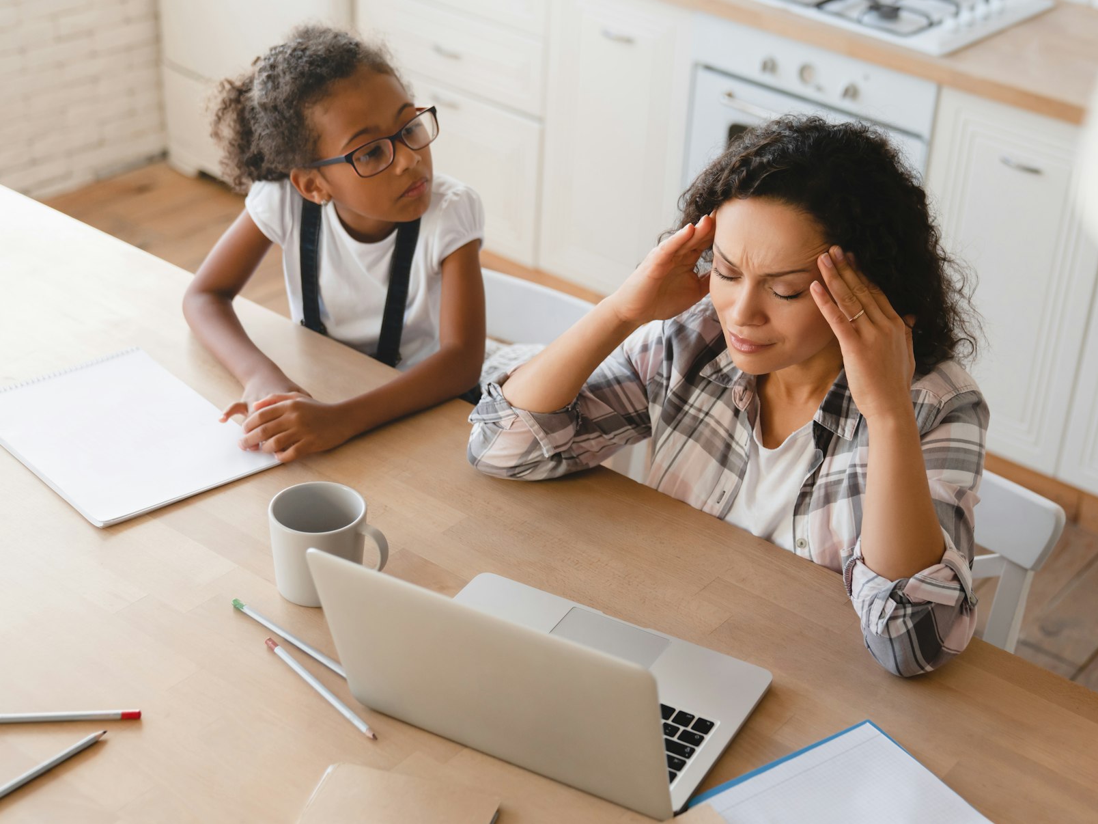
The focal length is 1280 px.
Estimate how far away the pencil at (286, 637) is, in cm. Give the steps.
Opposite edges: (232, 600), (345, 674)
True span across the line of sight ≈ 13.1 cm
Span in the image = sqrt((345 - 232)^2 + (674 - 600)^2) = 135 px
Depth = focal length * true span / span in the image = 1280 * 13.1 / 135 = 124.2 cm
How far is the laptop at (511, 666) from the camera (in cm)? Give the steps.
Opposite edges: (306, 558), (751, 713)
True span across the line of sight ≈ 39.6 cm
Span in the image = sqrt((751 - 306)^2 + (713 - 558)^2) = 471 px
Depth = focal length * true span / span in the image = 1280 * 39.6 / 471 = 107.6 cm
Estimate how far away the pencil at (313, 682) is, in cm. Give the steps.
Opposite edges: (266, 638), (375, 738)
True span across the line of sight ≈ 13.6 cm
Span in the image = sqrt((375 - 266)^2 + (738 - 638)^2) = 148 px
Depth = focal length * true span / span in the image = 1280 * 13.6 / 148 = 117.6 cm
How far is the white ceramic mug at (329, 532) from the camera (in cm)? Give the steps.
Opposite edges: (320, 481), (320, 606)
True span across the line of sight ≈ 12.7 cm
Span in the image = 606 - 481 = 125 px
Depth = focal length * true span / span in the image = 1280 * 12.7 / 125 = 130.0 cm
